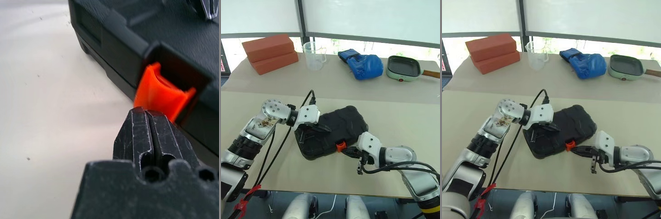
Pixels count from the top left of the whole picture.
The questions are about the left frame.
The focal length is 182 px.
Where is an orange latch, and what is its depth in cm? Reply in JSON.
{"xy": [164, 93], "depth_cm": 9.6}
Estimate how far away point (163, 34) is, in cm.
10.4
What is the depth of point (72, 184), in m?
0.119
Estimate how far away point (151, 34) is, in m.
0.104
